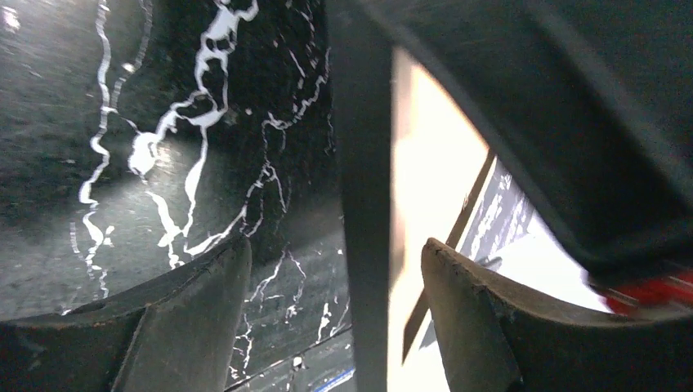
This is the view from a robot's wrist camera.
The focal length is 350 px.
Q: nearer the camera? point (61, 27) or point (190, 224)
A: Point (61, 27).
Q: Estimate how far point (537, 76) lies from point (363, 124) in the physical scene.
A: About 4.1 cm.
Q: So how far away from us is point (363, 124) in this picture?
A: About 9.4 cm.
Q: Point (537, 76): more than 9 cm from the lens or not?
A: No.
Q: How far does the camera sit from point (642, 222)?
A: About 6.5 cm.
Q: Tell me how far into the scene point (378, 234) sits, measured from the camera.
A: About 11.4 cm.
Q: At what distance from the camera does point (215, 224) appear?
A: About 20.6 cm.
